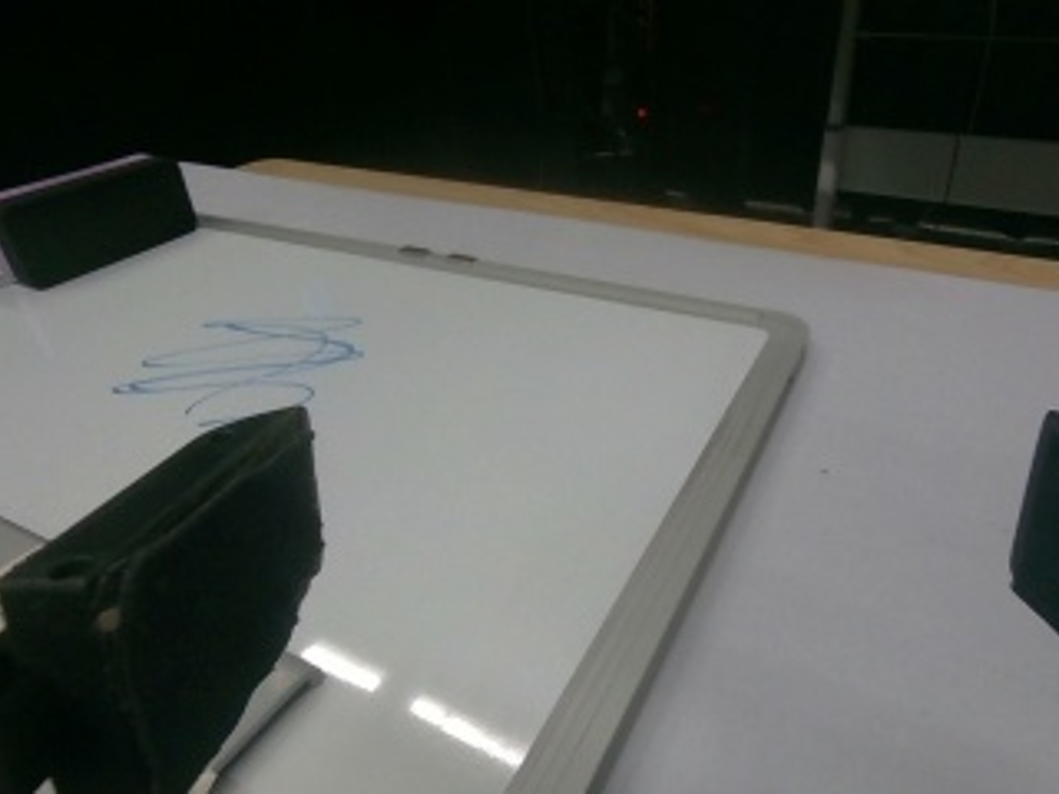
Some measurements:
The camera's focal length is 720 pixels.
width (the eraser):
5.3 centimeters
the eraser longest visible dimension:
10.7 centimeters
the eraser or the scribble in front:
the scribble
